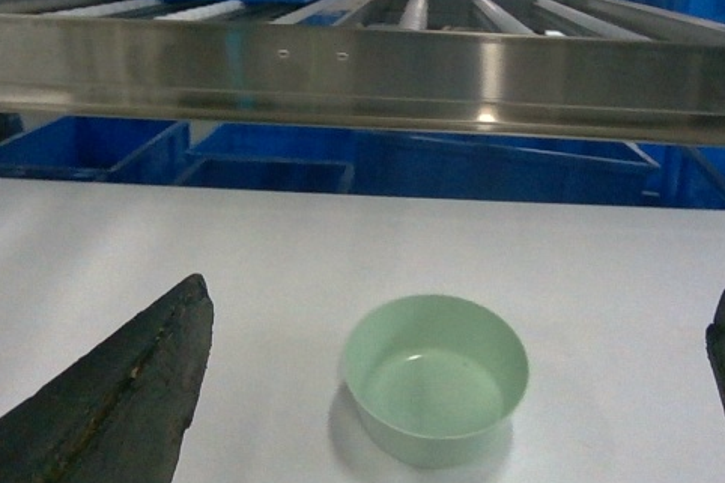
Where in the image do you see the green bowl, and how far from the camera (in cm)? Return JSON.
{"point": [435, 379], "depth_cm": 42}
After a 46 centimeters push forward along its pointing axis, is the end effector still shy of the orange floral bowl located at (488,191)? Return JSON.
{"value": null}
